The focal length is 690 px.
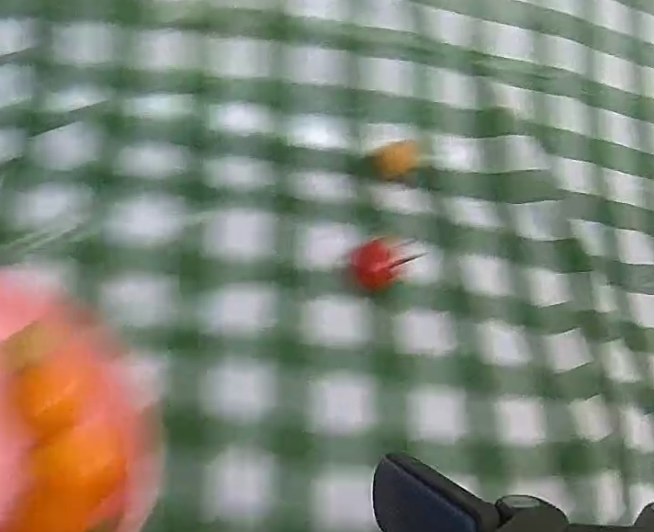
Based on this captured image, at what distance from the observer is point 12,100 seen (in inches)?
17.41

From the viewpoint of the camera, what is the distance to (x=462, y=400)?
413mm

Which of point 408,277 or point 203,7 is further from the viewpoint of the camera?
point 203,7

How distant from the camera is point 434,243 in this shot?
1.607ft

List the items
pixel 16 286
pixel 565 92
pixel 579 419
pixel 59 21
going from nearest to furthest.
1. pixel 16 286
2. pixel 579 419
3. pixel 59 21
4. pixel 565 92

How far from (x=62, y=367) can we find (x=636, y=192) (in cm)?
50.8

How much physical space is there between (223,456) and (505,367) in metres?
0.203

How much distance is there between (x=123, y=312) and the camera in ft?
1.233

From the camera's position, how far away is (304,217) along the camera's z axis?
0.465 meters

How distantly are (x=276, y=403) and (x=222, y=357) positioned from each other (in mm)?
40

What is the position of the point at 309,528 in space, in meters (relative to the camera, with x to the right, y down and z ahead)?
(-0.005, 0.131, 0.327)

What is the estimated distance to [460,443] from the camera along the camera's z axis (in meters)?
0.391

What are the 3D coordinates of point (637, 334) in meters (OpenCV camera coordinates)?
(0.252, 0.051, 0.504)

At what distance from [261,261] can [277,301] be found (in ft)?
0.102

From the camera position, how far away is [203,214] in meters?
0.438

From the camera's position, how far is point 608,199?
568 mm

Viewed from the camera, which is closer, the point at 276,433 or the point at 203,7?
the point at 276,433

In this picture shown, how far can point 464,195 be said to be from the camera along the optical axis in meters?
0.533

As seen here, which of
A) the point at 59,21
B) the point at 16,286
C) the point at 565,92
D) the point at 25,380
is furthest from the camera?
the point at 565,92

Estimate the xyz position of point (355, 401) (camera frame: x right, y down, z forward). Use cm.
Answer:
(1.7, 7.6, 38.7)

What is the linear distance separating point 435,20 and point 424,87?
66mm

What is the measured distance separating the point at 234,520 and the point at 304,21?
1.272 ft

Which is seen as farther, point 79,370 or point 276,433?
point 276,433
